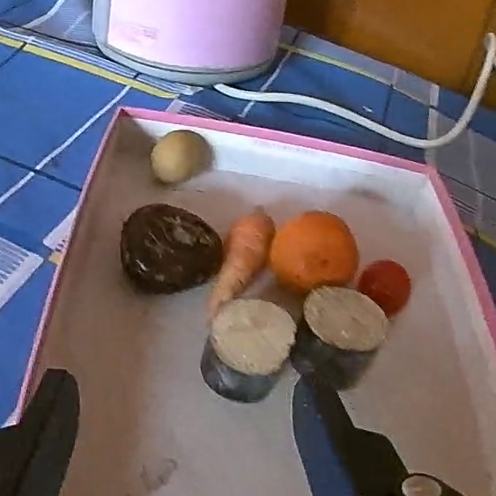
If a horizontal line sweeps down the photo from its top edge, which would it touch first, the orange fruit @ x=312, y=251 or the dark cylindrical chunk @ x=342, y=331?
the orange fruit
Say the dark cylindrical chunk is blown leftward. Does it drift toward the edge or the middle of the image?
the middle
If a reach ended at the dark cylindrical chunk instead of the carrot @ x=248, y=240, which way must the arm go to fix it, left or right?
left
